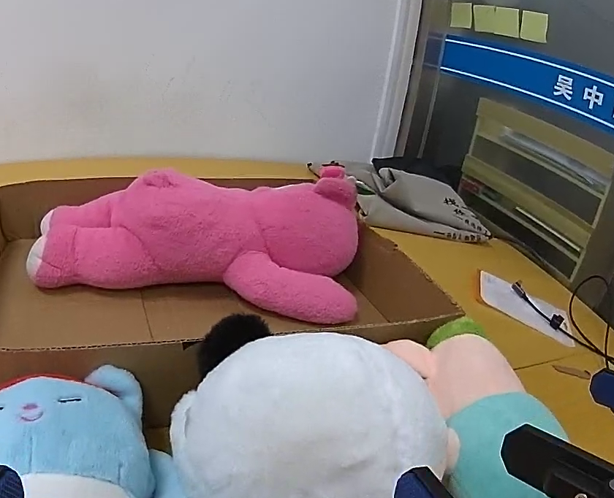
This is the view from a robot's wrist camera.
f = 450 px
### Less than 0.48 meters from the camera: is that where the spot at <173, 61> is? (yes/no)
no

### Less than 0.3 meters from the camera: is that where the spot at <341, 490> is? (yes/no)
yes

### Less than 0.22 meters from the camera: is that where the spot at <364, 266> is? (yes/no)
no

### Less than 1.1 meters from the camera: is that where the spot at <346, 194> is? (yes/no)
yes

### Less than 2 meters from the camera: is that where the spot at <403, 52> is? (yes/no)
yes

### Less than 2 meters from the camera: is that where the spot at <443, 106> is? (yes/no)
yes

